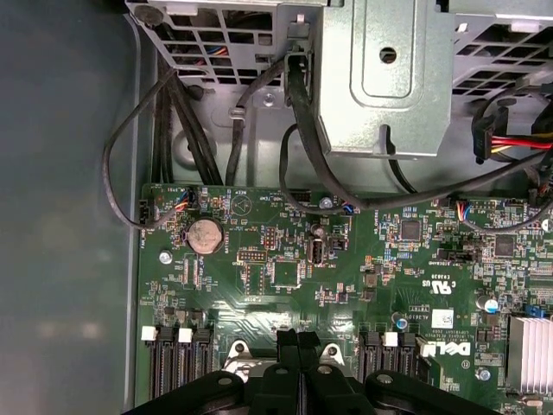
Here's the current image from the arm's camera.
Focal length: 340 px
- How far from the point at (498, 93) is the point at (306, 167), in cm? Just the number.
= 11.5
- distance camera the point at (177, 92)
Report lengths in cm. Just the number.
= 20.5
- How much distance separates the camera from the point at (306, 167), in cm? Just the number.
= 21.8
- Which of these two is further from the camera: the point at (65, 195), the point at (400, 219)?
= point at (400, 219)
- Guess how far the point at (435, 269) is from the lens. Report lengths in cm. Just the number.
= 20.6
